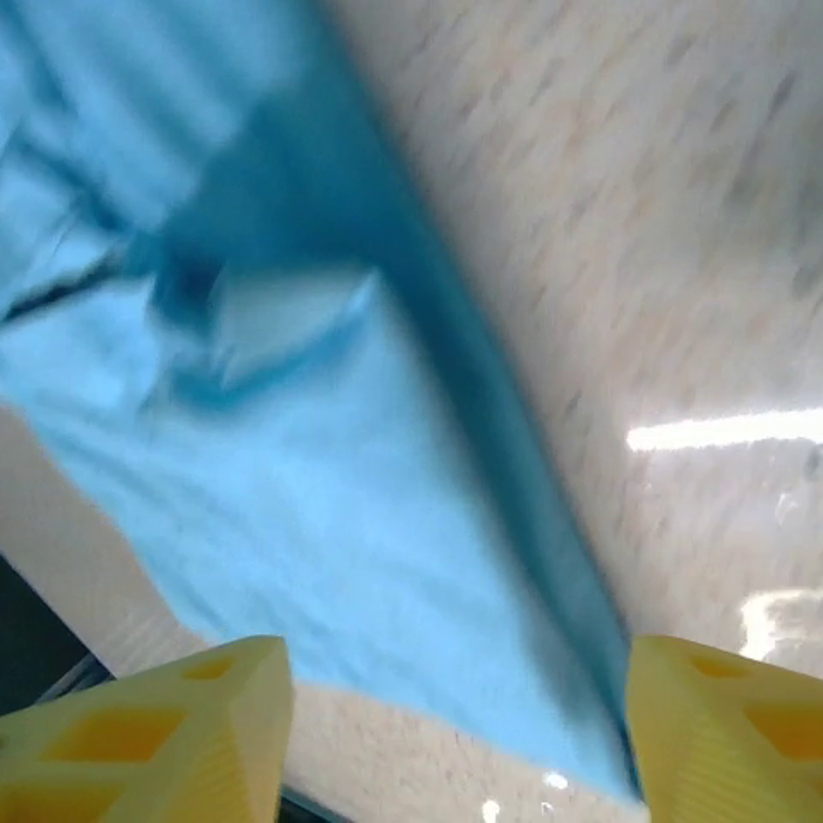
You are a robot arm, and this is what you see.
* **side offset from the jaws to the cloth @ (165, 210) (cm; positive means right):** -7.3
* **the cloth up/down from approach axis (gripper frame) (cm; use signs: + is up):** +4.5
